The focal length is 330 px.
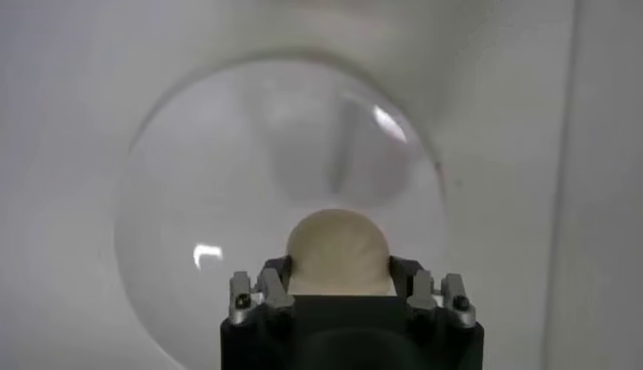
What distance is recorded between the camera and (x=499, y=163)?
1.189ft

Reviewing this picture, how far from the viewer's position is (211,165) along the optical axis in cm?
31.9

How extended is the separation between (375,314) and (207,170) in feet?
0.75

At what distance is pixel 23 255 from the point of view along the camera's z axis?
306mm

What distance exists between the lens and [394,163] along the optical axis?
13.05 inches

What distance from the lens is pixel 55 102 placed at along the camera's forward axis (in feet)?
1.00

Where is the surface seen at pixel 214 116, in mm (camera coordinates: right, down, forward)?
(-105, -67, 312)

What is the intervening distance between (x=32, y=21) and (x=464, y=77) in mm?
422

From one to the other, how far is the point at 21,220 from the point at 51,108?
0.11 m

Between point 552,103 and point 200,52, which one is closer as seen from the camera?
point 200,52

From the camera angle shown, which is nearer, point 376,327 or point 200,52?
point 376,327

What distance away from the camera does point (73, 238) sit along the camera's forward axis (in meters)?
0.31

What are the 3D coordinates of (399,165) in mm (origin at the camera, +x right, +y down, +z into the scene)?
(74, -21, 330)

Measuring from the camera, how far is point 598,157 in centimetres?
33.0

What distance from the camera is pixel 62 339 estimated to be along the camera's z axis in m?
0.31

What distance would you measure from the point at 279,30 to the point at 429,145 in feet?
0.63

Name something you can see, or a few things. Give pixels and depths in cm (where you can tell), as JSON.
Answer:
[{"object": "baozi", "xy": [339, 249]}, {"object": "plate", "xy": [202, 190], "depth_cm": 32.0}]
